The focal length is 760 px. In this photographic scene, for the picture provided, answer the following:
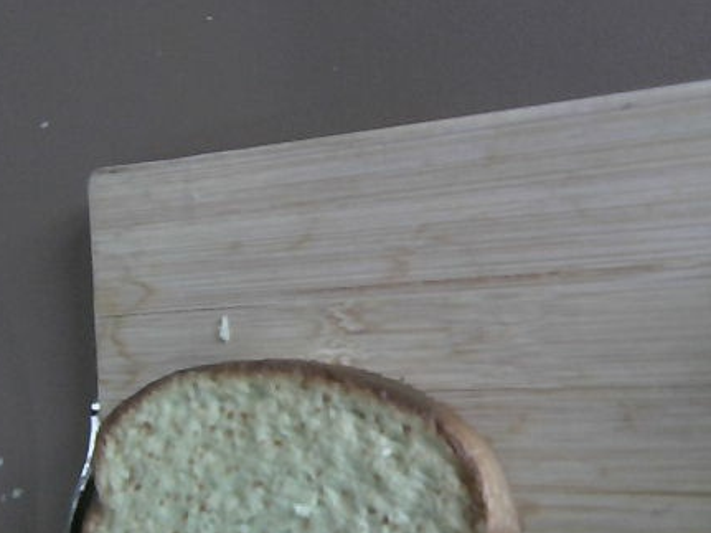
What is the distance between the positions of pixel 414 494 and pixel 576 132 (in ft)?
0.287

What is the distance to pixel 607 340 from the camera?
165 millimetres

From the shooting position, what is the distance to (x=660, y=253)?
0.532 ft

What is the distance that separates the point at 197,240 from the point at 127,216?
0.075 ft

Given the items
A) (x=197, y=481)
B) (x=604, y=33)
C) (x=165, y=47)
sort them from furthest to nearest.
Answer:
(x=165, y=47)
(x=604, y=33)
(x=197, y=481)

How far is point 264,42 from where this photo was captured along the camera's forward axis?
22.1 centimetres

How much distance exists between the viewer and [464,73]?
0.649ft

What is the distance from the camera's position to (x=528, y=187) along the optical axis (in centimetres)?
17.4

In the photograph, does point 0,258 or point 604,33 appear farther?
point 0,258

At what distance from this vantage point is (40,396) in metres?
0.242

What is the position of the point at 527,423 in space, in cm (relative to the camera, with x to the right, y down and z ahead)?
(3.9, 3.5, 16.8)

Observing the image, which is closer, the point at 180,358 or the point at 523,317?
the point at 523,317

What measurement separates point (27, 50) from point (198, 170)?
9.0 cm

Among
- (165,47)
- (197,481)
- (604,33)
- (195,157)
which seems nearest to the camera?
(197,481)

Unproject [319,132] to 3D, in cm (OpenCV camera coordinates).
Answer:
(-1.0, -3.7, 21.2)

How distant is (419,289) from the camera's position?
7.14 inches

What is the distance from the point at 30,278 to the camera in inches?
9.69

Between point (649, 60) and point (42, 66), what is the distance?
0.183 m

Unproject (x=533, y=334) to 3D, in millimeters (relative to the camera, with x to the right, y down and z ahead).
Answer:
(40, 15, 171)

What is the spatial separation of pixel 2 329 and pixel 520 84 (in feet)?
0.579

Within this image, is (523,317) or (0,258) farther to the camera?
(0,258)

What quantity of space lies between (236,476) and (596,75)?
126 millimetres

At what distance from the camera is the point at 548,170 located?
173 mm
